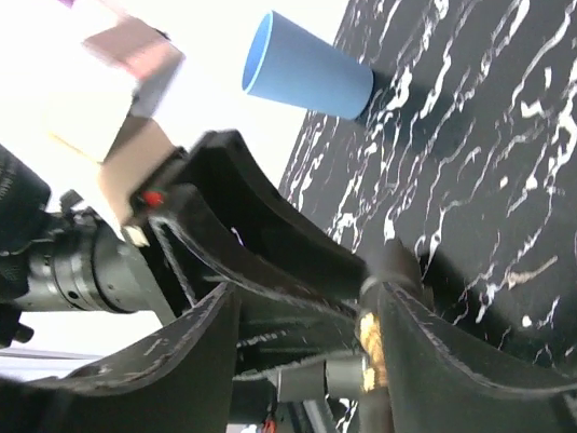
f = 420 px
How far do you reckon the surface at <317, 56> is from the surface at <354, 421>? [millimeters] about 346 millimeters
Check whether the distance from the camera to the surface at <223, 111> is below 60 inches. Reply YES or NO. YES
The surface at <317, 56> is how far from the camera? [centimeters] about 43 centimeters
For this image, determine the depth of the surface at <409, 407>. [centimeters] about 10 centimeters
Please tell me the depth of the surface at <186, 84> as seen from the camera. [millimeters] about 615 millimeters
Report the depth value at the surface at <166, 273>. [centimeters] about 18 centimeters
